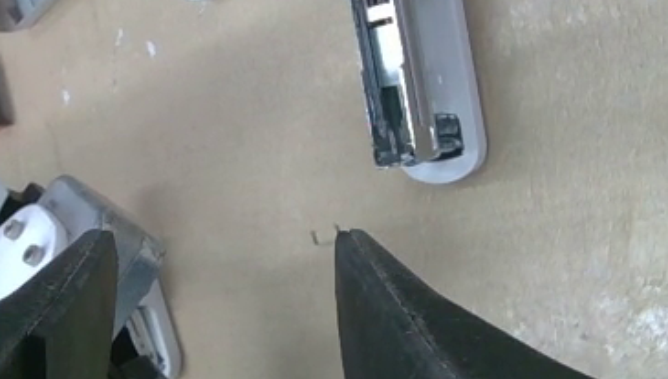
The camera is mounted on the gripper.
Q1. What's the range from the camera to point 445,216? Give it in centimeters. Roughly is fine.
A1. 27 centimeters

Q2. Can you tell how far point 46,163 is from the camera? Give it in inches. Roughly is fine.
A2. 16 inches

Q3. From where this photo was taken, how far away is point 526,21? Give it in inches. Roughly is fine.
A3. 9 inches

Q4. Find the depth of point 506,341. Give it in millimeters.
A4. 97 millimeters

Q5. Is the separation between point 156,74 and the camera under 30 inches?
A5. yes

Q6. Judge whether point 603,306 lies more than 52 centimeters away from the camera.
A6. no

